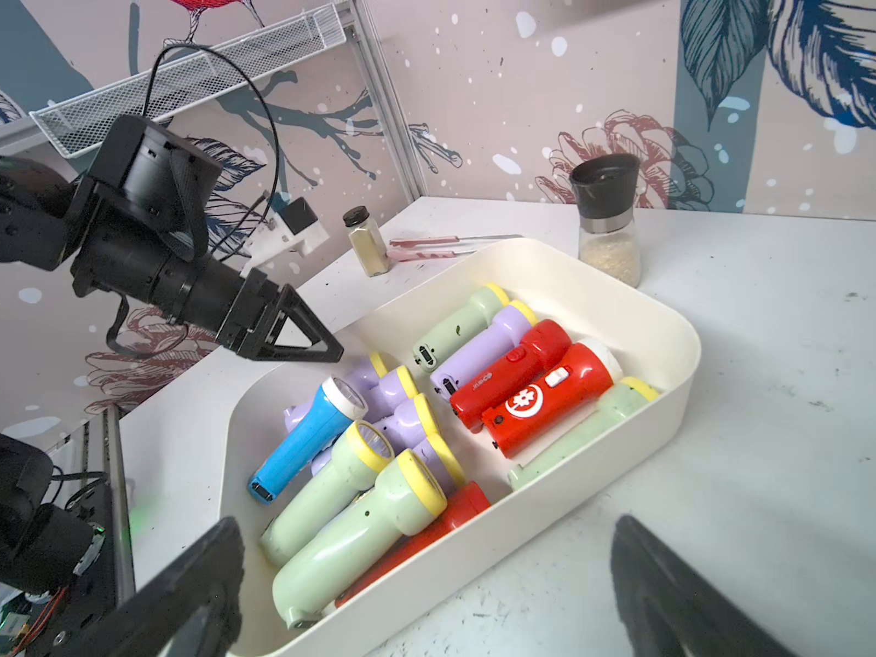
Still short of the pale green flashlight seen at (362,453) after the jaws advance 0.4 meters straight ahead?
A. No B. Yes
A.
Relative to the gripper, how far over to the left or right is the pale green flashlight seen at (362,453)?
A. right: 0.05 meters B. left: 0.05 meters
B.
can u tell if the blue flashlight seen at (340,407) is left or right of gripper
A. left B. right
A.
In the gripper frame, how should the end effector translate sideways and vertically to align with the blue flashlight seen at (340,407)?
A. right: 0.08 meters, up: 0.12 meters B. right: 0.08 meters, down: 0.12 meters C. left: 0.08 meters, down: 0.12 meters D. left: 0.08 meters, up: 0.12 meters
C.
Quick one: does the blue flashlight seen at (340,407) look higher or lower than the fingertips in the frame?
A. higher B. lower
A.
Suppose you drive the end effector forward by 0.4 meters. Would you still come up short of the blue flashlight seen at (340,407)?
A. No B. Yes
A.
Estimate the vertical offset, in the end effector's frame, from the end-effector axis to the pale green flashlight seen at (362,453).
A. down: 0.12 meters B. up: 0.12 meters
A.
